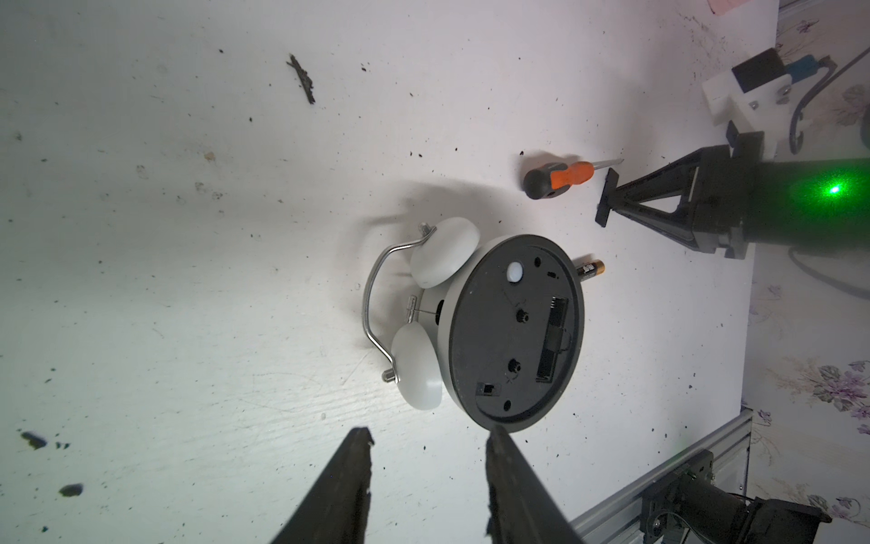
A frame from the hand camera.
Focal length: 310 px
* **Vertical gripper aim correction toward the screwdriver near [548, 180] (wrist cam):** up
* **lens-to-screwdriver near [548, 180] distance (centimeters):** 23.5
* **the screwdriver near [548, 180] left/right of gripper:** right
